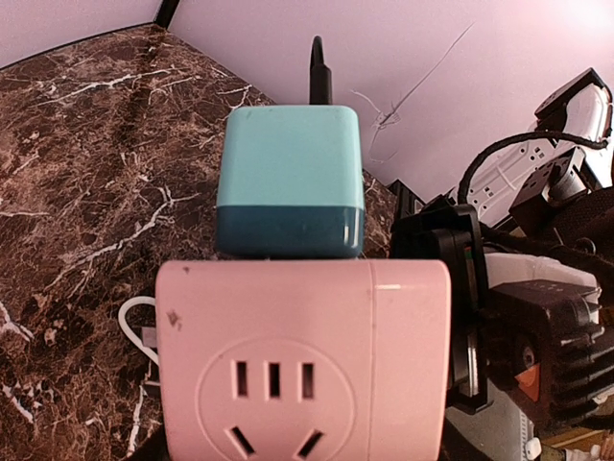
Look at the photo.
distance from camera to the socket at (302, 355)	5.8 cm
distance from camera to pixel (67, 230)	28.5 cm
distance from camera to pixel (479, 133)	65.2 cm
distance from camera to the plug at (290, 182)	8.7 cm
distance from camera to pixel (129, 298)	29.0 cm
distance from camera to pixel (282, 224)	8.5 cm
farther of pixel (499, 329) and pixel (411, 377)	pixel (499, 329)
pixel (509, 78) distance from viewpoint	55.3 cm
